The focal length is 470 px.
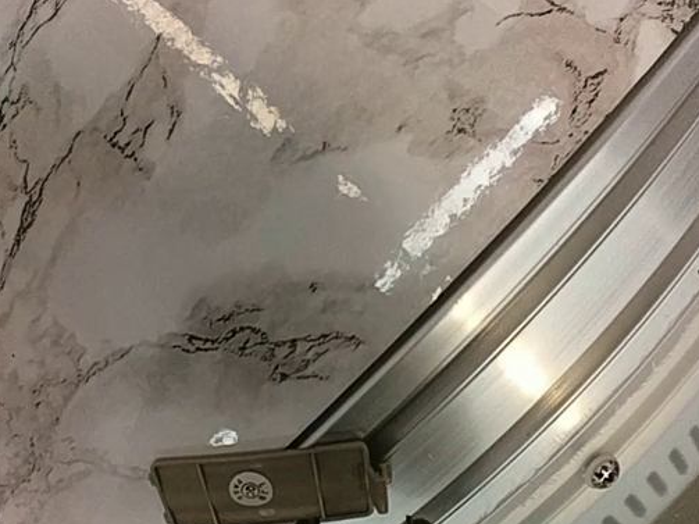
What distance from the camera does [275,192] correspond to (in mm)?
97

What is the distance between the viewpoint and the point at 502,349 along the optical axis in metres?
0.109

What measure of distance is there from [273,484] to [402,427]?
1.41 inches

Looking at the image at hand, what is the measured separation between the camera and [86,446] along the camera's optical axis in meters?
0.103

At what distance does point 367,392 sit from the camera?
0.107 m

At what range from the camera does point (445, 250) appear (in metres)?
0.103

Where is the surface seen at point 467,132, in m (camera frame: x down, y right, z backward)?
(-0.029, 0.026, -0.098)

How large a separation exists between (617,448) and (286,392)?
10.1 centimetres

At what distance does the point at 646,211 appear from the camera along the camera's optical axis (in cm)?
10.6

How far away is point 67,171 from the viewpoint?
9.0 cm

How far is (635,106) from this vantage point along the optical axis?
0.331 feet

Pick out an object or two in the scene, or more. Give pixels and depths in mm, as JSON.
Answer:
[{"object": "battery cover", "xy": [268, 484], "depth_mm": 107}]

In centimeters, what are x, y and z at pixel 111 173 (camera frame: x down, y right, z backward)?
(-2.0, -5.1, -9.2)

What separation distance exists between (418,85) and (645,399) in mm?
109

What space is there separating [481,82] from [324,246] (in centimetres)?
5.0
